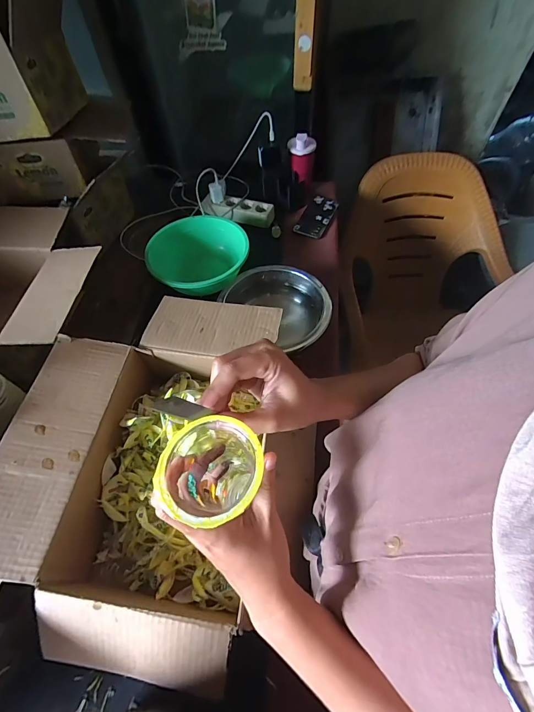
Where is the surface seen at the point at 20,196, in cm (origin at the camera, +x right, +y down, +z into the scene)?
(-58.4, -37.8, 80.3)

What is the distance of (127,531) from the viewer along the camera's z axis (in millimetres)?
497

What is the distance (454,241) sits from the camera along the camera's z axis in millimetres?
1197

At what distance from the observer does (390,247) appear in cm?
120.2

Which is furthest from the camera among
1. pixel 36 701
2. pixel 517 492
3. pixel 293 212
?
pixel 293 212

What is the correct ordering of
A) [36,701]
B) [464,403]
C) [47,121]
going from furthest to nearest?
[47,121] → [36,701] → [464,403]

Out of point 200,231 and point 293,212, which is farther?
point 293,212

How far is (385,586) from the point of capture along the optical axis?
220 mm

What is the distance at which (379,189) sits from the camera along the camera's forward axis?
1.112m

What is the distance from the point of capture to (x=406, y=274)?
1.255 meters

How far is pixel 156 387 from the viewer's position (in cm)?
64.3

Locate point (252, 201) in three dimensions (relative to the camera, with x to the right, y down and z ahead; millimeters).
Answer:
(-39, -418, 913)

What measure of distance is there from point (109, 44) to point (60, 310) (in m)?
0.789

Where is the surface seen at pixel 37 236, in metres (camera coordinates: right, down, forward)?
(-0.472, -0.246, 0.695)

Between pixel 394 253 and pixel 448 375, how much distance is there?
1095 millimetres

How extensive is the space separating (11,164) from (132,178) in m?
0.364

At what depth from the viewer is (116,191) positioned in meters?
0.917

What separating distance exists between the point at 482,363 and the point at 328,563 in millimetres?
227

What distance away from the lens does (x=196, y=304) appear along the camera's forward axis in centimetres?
61.6

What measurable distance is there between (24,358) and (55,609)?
0.431 metres

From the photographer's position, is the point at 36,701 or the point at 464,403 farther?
the point at 36,701

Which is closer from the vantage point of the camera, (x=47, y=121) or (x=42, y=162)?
(x=47, y=121)

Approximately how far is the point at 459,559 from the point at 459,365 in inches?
4.88
